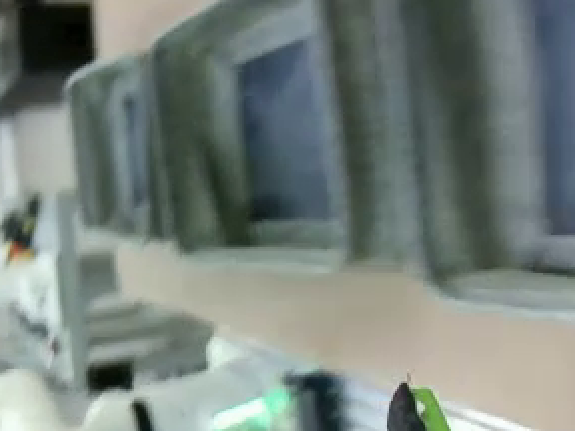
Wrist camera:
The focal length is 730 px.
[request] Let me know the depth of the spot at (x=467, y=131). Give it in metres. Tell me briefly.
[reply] It's roughly 0.434 meters from the lens.
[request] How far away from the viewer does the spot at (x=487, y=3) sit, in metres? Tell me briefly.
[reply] Maybe 0.432 meters.
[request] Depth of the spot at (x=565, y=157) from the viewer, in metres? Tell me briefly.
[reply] Maybe 0.406 meters.
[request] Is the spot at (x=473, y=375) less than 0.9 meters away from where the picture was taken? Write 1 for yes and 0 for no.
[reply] 1
